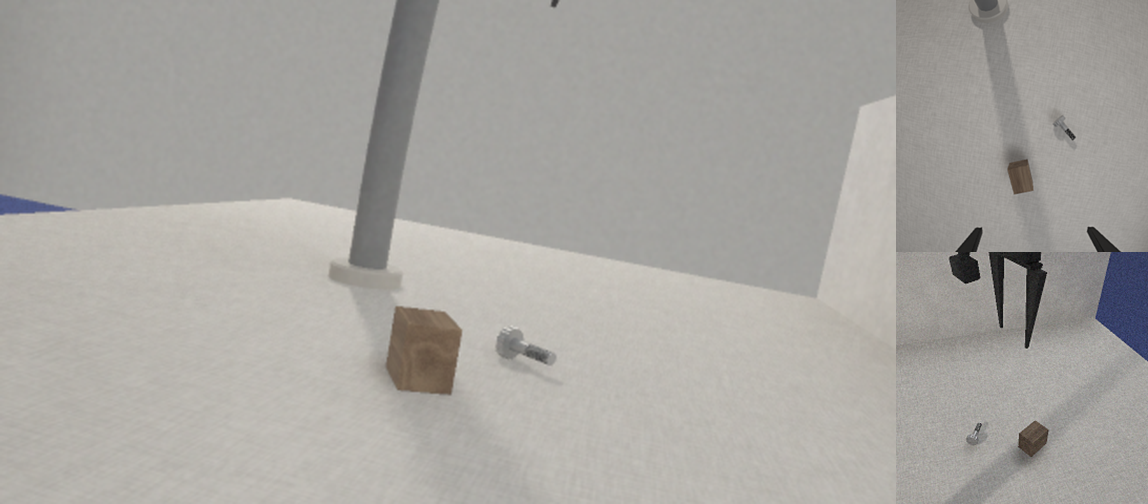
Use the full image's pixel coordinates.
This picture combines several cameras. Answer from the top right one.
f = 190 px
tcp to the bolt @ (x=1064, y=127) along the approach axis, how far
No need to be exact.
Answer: ~0.28m.
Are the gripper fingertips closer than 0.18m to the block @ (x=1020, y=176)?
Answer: No.
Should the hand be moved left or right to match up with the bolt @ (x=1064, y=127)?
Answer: Right.
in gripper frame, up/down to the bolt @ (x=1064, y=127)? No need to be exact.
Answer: 0.05m up.
